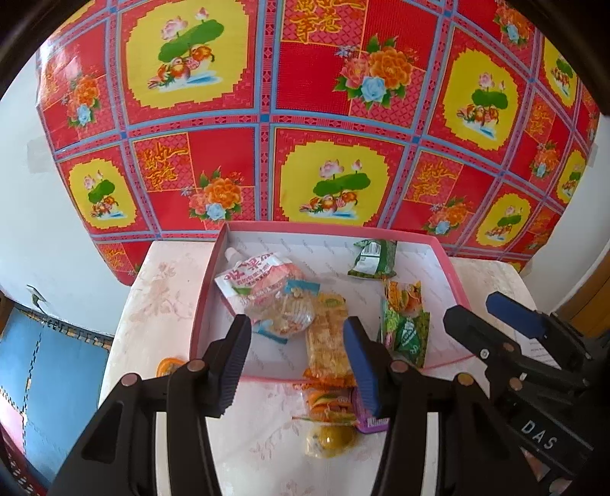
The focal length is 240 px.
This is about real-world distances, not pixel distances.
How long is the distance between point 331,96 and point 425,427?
22.2 centimetres

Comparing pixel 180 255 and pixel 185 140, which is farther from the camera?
pixel 180 255

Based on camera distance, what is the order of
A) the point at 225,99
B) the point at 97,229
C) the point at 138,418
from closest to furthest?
the point at 138,418 → the point at 225,99 → the point at 97,229

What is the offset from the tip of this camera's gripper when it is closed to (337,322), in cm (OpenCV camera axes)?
(3.6, 1.8, 6.1)

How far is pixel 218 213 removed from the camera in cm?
25.6

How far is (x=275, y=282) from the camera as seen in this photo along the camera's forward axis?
20.3 centimetres

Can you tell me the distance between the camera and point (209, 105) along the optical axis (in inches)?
6.41

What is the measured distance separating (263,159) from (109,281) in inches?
15.84

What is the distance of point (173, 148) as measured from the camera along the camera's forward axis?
18.9cm

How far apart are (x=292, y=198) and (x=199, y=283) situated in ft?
0.452

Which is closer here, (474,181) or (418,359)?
(418,359)

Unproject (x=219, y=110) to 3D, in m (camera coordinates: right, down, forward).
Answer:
(-0.067, -0.131, 0.168)

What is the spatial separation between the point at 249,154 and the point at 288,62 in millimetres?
97

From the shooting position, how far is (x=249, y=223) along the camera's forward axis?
0.871ft

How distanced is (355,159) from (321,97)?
0.072 metres

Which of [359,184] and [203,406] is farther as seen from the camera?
[359,184]

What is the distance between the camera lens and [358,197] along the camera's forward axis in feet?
0.809

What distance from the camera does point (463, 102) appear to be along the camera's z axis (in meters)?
0.147

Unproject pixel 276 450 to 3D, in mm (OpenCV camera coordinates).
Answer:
(-15, 152, 141)

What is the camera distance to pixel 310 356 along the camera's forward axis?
0.169 metres

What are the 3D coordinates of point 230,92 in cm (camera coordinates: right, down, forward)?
(-5.5, -14.3, 15.6)

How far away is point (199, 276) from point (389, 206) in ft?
0.764

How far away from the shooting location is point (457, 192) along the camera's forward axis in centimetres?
23.2

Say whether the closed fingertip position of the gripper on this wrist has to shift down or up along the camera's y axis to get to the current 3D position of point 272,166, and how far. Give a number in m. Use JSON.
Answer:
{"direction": "up", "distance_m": 0.127}

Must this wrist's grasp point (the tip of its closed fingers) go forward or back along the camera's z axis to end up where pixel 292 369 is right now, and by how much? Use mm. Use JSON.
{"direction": "forward", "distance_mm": 59}

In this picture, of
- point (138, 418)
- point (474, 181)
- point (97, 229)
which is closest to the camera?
point (138, 418)

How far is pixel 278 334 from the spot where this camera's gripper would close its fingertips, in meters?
0.064
